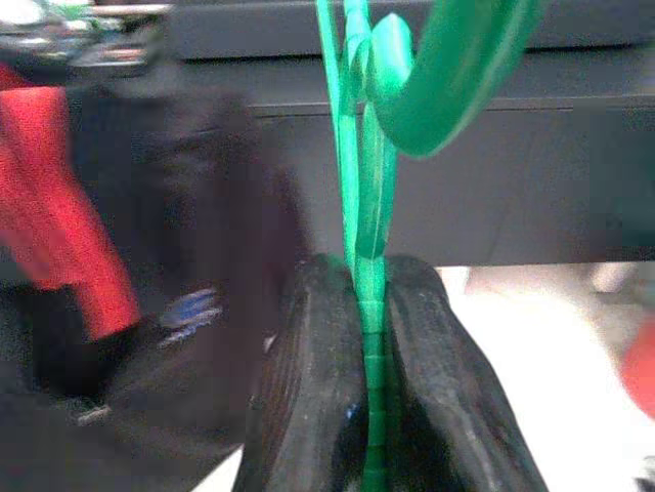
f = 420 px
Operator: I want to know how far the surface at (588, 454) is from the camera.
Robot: 30.3 inches
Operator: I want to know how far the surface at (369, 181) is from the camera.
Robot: 2.8 inches
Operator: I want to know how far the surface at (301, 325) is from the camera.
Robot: 2.6 inches
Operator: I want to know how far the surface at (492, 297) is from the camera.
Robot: 39.4 inches
